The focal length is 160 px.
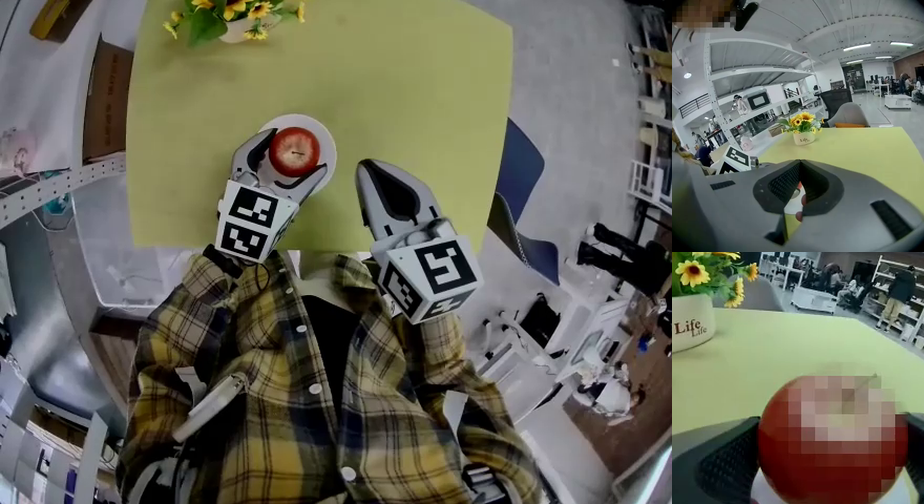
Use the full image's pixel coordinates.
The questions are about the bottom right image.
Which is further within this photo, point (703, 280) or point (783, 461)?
point (703, 280)

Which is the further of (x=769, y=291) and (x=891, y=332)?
(x=891, y=332)

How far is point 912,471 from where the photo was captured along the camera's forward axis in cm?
8.7

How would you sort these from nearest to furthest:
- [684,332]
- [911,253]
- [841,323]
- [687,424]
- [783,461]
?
1. [783,461]
2. [687,424]
3. [684,332]
4. [841,323]
5. [911,253]

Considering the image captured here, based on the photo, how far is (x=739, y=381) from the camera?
0.199m

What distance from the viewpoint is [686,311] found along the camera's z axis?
18.3cm

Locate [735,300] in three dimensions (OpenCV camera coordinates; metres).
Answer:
(-0.115, -0.131, 0.259)

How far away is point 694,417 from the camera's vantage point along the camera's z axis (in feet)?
0.488

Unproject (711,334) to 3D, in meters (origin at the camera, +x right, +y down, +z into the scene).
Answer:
(-0.142, -0.063, 0.245)

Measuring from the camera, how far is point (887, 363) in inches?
12.89

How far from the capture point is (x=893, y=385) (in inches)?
10.29

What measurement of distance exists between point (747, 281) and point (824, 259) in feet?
19.083

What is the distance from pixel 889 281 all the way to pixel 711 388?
5.274 meters

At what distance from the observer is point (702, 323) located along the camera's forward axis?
21.5 centimetres

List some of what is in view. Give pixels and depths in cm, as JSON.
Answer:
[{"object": "flower pot", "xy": [677, 327], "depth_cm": 18.4}]

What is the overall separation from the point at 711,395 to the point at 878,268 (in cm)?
543.0

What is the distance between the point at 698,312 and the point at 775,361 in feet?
0.436

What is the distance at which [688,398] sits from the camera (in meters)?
0.161
